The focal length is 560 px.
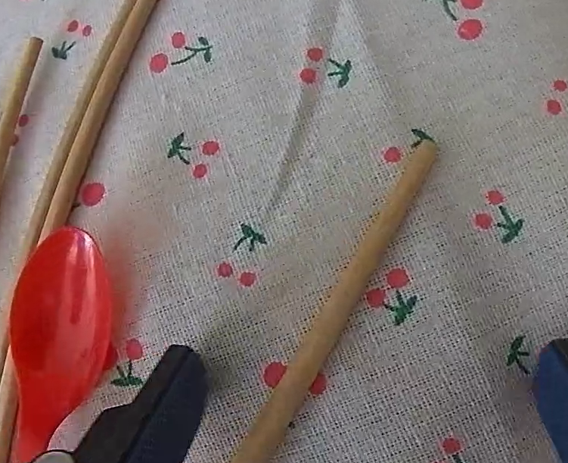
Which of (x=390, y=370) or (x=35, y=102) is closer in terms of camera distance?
(x=390, y=370)

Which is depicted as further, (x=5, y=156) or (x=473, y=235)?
(x=5, y=156)

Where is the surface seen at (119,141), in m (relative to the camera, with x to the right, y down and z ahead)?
(-0.044, -0.023, 0.143)

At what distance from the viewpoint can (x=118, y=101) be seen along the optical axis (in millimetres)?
146

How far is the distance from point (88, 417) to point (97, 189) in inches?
2.28

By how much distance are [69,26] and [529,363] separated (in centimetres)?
15.5

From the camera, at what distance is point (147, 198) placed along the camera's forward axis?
139 mm

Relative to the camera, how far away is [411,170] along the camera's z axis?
0.413 ft

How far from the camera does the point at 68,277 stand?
0.128 m

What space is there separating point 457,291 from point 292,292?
3.7 cm

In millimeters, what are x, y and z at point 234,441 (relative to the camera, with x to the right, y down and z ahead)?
(-13, 48, 124)

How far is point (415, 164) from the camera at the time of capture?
12.6 centimetres

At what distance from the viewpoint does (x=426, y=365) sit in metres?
0.117

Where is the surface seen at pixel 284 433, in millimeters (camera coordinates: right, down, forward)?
(-1, 45, 121)

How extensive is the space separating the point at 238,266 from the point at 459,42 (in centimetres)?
7.6

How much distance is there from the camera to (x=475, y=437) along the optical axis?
11.1 centimetres

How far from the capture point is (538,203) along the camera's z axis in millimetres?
118

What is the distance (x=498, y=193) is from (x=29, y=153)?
12.5cm

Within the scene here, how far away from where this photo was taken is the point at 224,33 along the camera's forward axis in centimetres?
14.3
